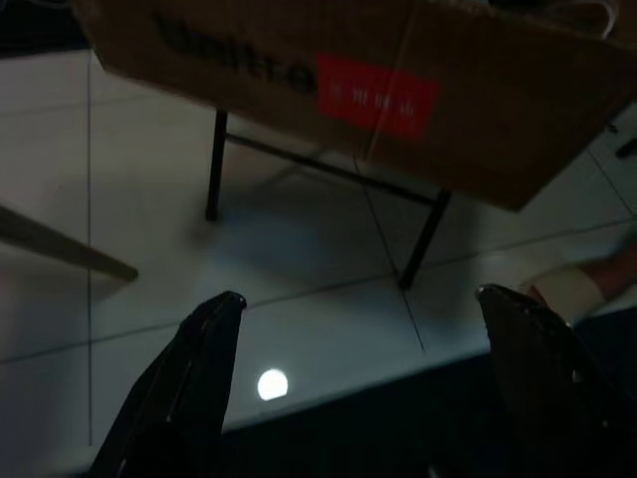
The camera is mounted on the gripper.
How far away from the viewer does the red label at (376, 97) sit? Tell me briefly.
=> The red label at (376, 97) is at a depth of 34.9 cm.
